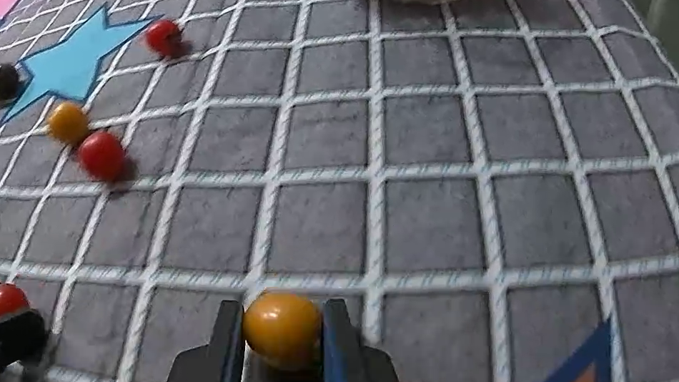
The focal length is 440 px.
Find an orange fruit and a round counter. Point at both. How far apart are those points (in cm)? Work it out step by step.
Orange fruit: at (281, 329), depth ≈ 10.9 cm
Round counter: at (469, 159), depth ≈ 15.1 cm
Offset in the image plane ≈ 8.5 cm
Depth offset = 15.1 - 10.9 = 4.2 cm
Distance = √(offset in the image plane² + depth offset²) = √(8.5² + 4.2²) = 9.5 cm
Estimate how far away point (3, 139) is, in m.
0.238
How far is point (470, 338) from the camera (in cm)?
11.7
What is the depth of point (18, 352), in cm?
13.8
